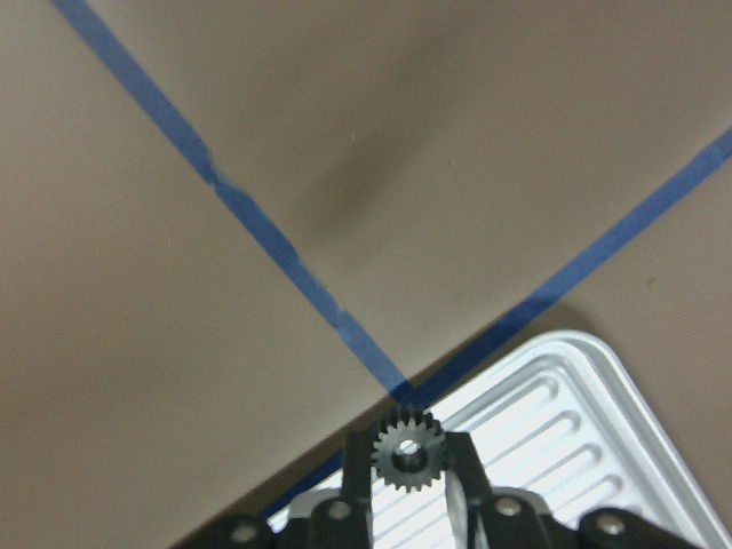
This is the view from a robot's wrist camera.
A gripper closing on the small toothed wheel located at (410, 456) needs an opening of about 0.7 inches.
